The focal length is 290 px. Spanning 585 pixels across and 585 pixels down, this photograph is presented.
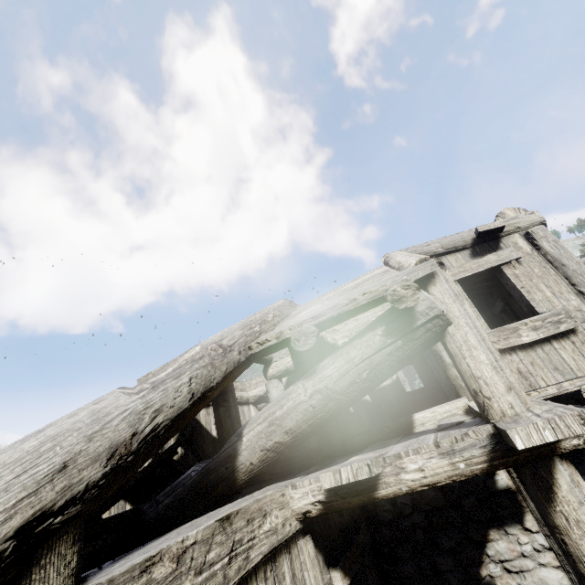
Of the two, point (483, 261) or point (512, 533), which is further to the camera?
point (483, 261)

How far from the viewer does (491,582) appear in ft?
12.4

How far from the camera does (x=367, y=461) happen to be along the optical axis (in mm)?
2514

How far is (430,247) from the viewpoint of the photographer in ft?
18.2

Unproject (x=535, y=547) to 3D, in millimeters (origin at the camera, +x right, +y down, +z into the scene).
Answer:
(3102, 3253, 3738)

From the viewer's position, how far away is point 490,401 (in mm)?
2646

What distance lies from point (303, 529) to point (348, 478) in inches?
45.5

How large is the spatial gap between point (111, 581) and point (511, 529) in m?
4.83

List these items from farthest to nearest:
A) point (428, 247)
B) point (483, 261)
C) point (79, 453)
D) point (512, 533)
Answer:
point (428, 247)
point (483, 261)
point (512, 533)
point (79, 453)

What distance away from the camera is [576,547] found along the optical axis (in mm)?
2152

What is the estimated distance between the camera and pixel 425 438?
3238mm

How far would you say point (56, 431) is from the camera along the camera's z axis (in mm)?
1572

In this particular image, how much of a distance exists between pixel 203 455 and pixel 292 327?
12.1 feet

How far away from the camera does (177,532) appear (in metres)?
2.05

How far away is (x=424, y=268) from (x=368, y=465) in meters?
2.01

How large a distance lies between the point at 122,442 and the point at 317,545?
9.00 ft

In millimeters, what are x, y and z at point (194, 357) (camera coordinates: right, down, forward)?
(-913, 607, 2717)

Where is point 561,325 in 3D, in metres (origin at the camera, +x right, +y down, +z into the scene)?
(4.01, 0.50, 4.36)

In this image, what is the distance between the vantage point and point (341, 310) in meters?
3.16

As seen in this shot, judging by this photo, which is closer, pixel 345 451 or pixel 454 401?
pixel 454 401

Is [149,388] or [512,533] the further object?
[512,533]

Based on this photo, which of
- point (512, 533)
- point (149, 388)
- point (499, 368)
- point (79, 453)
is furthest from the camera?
point (512, 533)

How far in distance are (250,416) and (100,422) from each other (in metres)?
10.2
